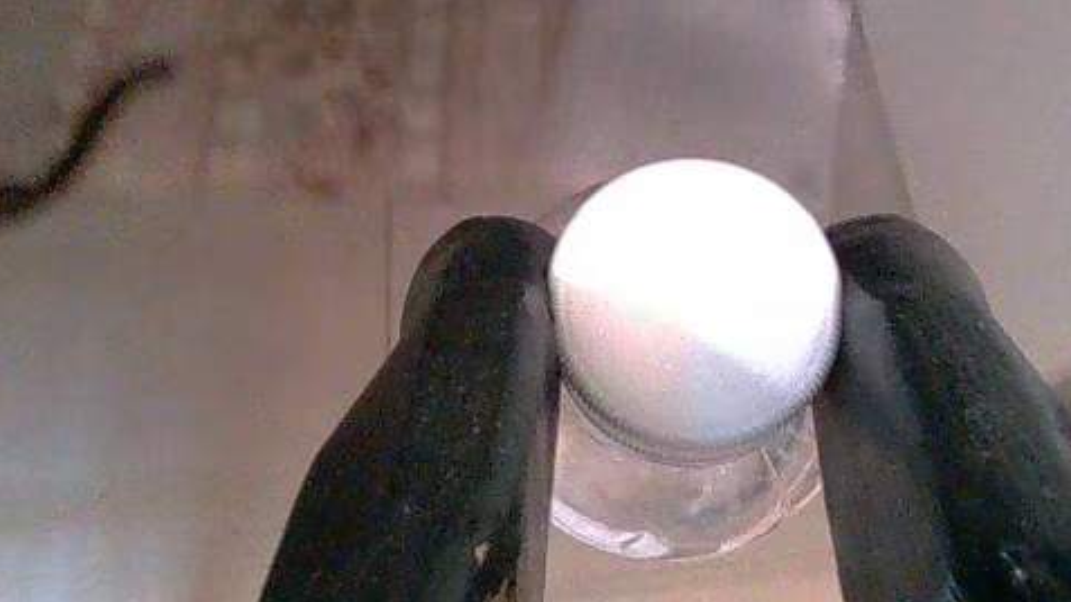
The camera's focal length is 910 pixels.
From the image, the width of the white round cap is estimated at 2.6 centimetres.
